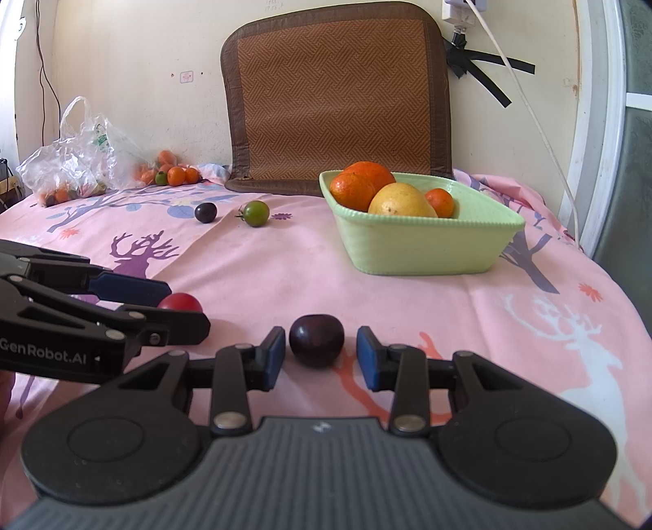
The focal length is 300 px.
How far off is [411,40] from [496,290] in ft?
1.33

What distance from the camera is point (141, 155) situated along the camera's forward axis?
0.51 metres

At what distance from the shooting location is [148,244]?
27.8 cm

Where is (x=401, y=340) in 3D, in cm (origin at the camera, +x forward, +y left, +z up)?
(17.2, -4.9, -4.7)

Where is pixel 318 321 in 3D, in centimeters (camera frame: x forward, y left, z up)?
(15.4, 0.0, -3.1)

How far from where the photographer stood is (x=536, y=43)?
0.32 meters

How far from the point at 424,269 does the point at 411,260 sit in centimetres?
1.7

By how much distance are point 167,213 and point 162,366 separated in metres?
0.34

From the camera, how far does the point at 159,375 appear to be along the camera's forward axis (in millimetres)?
75

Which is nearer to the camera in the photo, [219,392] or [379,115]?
[219,392]

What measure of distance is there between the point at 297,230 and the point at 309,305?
124mm

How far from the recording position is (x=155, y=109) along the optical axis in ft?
1.76

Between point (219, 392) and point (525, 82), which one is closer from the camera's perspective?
point (219, 392)

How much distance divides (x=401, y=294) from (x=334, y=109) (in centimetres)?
36.8

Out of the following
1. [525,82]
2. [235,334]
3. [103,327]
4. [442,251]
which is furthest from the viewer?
[525,82]

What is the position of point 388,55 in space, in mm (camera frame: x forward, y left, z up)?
(395, -111, 327)

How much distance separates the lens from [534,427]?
1.80 inches

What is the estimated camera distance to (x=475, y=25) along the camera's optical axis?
0.34 meters

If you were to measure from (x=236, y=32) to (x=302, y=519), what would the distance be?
62.5 centimetres

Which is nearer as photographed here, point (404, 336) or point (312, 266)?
point (404, 336)

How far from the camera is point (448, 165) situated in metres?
0.45

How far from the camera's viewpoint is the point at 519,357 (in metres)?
0.15

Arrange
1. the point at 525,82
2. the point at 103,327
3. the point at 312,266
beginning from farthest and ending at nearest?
the point at 525,82
the point at 312,266
the point at 103,327
